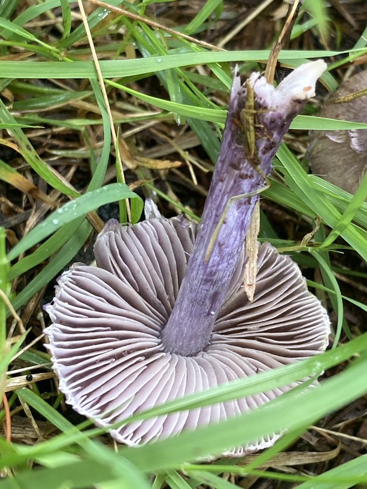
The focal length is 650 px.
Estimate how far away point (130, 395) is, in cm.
9.6
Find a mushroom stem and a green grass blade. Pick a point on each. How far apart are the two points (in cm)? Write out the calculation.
Mushroom stem: pixel (240, 211), depth ~ 9.2 cm
Green grass blade: pixel (72, 214), depth ~ 9.6 cm
Gap across the image ~ 2.4 cm
Depth gap = 9.6 - 9.2 = 0.4 cm
Distance = sqrt(gap across the image**2 + depth gap**2) = sqrt(2.4**2 + 0.4**2) = 2.4 cm
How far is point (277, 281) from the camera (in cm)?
11.2
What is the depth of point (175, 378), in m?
0.100
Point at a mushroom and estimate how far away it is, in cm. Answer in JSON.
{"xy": [188, 299], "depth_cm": 10.1}
